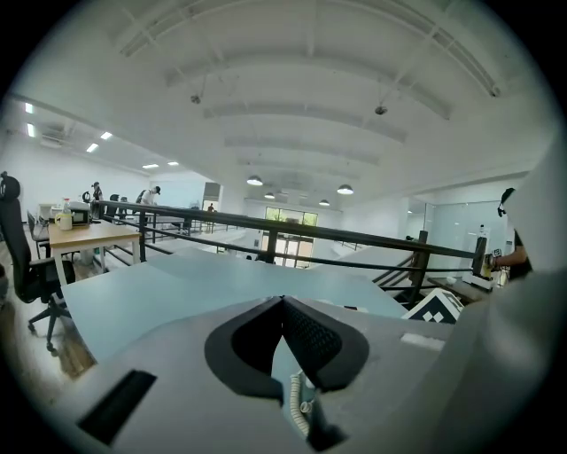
Which of the surface at (332, 148) or the surface at (361, 259) is the shorter distance from the camera?
the surface at (361, 259)
Which of the surface at (228, 147) or the surface at (208, 184) is the shorter distance from the camera?
the surface at (228, 147)
Which of the surface at (381, 144) or the surface at (226, 274) is the shorter distance from the camera?
the surface at (226, 274)
Now find how far the surface at (381, 144) is from the surface at (240, 275). In m, please.
about 4.82 m
What distance is the surface at (240, 275) from the camera at, in m?
about 0.63 m
